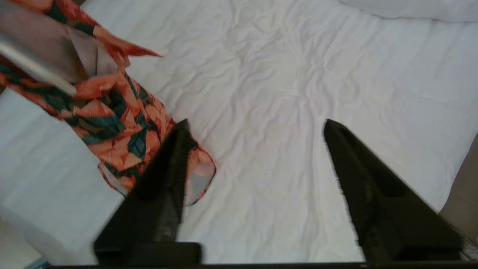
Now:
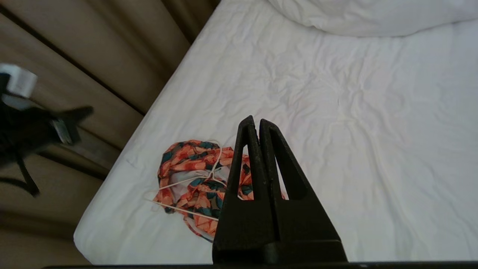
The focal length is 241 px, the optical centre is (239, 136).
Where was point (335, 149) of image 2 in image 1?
[277, 126]
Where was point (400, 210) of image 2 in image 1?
[317, 201]
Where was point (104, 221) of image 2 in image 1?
out of view
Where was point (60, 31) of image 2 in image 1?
out of view
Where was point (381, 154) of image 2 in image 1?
[319, 143]
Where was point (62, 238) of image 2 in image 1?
out of view
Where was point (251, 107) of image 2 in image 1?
[201, 53]
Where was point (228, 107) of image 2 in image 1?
[174, 44]
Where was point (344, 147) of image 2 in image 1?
[287, 127]
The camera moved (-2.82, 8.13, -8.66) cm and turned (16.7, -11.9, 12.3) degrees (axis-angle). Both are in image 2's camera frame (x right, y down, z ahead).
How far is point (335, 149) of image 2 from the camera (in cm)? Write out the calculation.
Match in image 1: (277, 126)
Lens distortion: small
Without the rotation = (277, 126) rotated by (-16.7, 11.9, -12.3) degrees = (337, 184)
Parallax in y = 184 − 149 = 35 px
Pixels from centre = 184 − 136 = 48 px
Depth = (focal length × move down − pixels from centre × move ahead) / parallax = (241 × 8.13 − 48 × (-8.66)) / 35 = (1959.33 − (-415.68)) / 35 = 2375.01 / 35 = 67.9 cm
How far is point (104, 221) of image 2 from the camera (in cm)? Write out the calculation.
Match in image 1: out of view, so can't triangulate
Depth ≈ 79.0 cm
